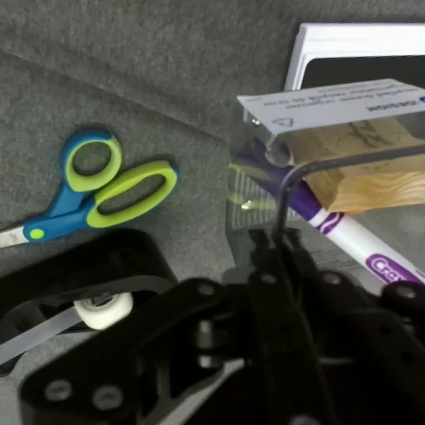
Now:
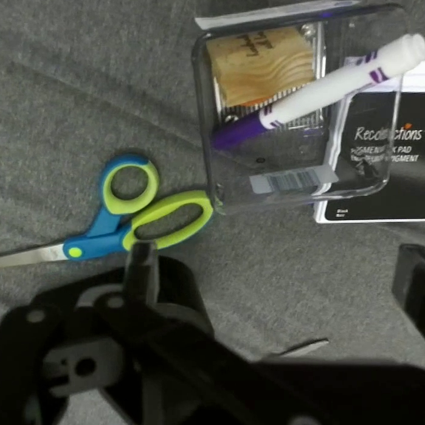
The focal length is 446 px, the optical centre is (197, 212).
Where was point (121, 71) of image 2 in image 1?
[81, 42]
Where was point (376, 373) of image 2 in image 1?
on the gripper
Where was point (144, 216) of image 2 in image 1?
[108, 190]
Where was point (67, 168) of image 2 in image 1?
[25, 147]
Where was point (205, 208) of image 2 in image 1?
[169, 178]
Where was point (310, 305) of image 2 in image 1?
hidden
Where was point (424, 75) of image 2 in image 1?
[366, 40]
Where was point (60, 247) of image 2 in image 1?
[20, 230]
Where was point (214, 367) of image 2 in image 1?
on the gripper
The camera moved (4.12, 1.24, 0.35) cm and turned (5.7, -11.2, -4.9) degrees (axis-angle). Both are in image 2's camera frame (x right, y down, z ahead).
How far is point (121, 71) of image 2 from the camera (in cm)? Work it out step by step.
Match in image 1: (81, 42)
Lens distortion: small
With the camera's turn undone = (81, 42) rotated by (-5.7, 11.2, 4.9) degrees = (185, 90)
Parallax in x = 185 - 121 = 64 px
Pixels from centre = 185 - 197 = -12 px
Depth = (focal length * move right - pixels from centre * move ahead) / parallax = (446 * 4.12 - (-12) * 0.35) / 64 = (1837.52 - (-4.2)) / 64 = 1841.72 / 64 = 28.8 cm
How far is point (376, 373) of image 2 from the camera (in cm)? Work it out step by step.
Match in image 1: it moves with the camera, so can't triangulate
Depth: about 9.3 cm
